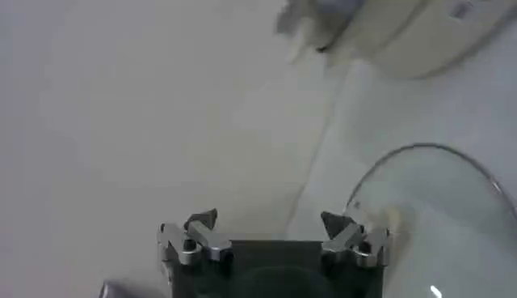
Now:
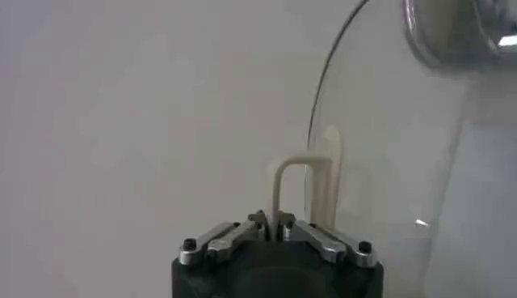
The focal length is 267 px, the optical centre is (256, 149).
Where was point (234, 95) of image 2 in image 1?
[171, 48]
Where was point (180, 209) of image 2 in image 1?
[106, 135]
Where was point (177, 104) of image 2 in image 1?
[122, 44]
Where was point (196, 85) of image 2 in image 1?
[142, 33]
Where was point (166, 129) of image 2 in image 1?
[108, 62]
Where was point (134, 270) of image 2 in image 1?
[49, 185]
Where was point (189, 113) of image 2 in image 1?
[131, 54]
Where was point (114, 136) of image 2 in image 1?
[59, 58]
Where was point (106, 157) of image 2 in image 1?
[46, 75]
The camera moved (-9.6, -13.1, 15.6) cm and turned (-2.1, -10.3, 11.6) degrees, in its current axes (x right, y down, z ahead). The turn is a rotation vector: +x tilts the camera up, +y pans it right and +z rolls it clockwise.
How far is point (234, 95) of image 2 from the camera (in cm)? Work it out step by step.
In image 1: (171, 48)
Lens distortion: small
Without the rotation = (171, 48) rotated by (2.1, 10.3, -11.6) degrees = (202, 56)
Shift in y = 56 − 95 = -39 px
Pixels from centre = 56 − 149 = -93 px
Depth = (focal length × move down − pixels from centre × move ahead) ÷ shift = (267 × (-13.1) − (-93) × 15.6) ÷ (-39) = (-3497.7 − (-1450.8)) ÷ (-39) = -2046.9 ÷ (-39) = 52.5 cm
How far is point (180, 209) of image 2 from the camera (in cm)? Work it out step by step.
In image 1: (106, 135)
Lens distortion: small
Without the rotation = (106, 135) rotated by (2.1, 10.3, -11.6) degrees = (163, 150)
Shift in y = 150 − 209 = -59 px
Pixels from centre = 150 − 149 = 1 px
Depth = (focal length × move down − pixels from centre × move ahead) ÷ shift = (267 × (-13.1) − 1 × 15.6) ÷ (-59) = (-3497.7 − 15.6) ÷ (-59) = -3513.3 ÷ (-59) = 59.5 cm
